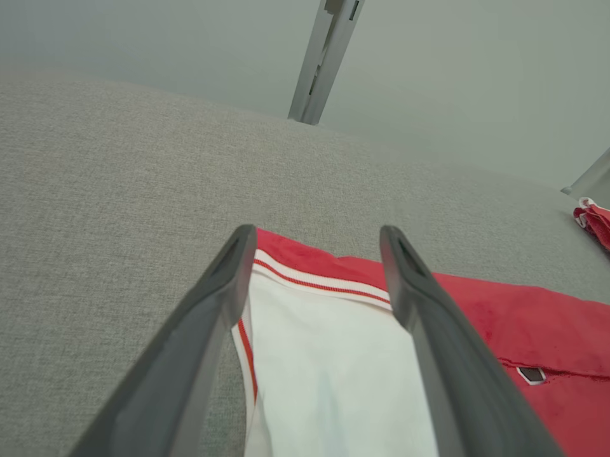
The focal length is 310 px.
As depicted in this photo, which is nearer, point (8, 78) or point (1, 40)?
point (8, 78)

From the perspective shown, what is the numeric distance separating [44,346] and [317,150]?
11.76 inches

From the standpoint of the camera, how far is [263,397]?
6.35 inches

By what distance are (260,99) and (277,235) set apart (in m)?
0.524

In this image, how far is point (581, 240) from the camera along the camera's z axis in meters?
0.419

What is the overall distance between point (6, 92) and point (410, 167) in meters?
0.444

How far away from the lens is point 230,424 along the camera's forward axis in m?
0.153

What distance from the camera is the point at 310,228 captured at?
25.8 centimetres

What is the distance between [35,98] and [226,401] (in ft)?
1.055

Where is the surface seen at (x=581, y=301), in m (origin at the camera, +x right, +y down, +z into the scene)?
(0.267, 0.071, 0.288)

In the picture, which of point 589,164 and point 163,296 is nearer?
point 163,296

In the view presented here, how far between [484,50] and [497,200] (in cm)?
45.4

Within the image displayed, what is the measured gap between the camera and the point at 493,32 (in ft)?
2.078

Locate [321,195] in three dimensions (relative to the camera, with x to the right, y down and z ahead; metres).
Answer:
(0.016, -0.032, 0.294)

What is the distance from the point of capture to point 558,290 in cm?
30.8

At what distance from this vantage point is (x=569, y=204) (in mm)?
518

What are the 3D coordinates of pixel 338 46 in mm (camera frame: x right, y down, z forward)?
(69, -373, 614)

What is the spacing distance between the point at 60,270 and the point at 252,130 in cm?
23.8

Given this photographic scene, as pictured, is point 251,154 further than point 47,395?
Yes

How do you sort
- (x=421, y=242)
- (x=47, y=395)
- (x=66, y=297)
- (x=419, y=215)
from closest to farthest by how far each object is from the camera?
(x=47, y=395) < (x=66, y=297) < (x=421, y=242) < (x=419, y=215)

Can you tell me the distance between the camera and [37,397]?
136 mm

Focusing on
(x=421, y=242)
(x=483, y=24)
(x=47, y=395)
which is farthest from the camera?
(x=483, y=24)

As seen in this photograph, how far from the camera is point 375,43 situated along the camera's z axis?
619 millimetres
